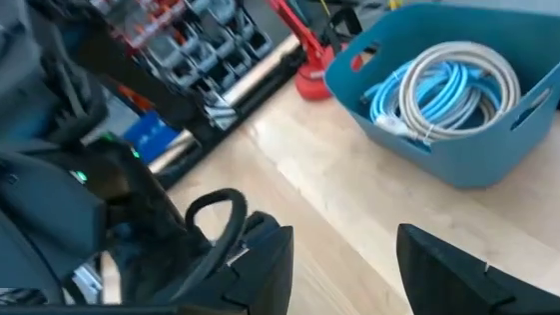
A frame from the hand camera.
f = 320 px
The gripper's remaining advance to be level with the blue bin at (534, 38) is 28.5 cm.
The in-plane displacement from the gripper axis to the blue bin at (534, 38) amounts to 23.0 cm right and 8.0 cm up.
